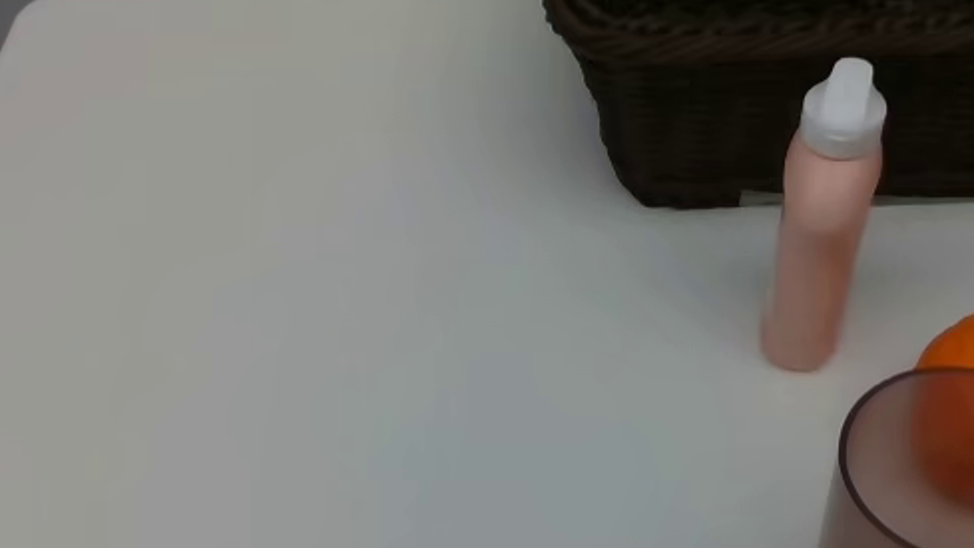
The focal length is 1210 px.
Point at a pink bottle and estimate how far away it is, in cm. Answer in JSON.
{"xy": [835, 154], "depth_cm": 41.2}
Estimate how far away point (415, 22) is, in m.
0.616
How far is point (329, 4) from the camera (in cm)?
62.5
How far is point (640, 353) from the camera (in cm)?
49.3
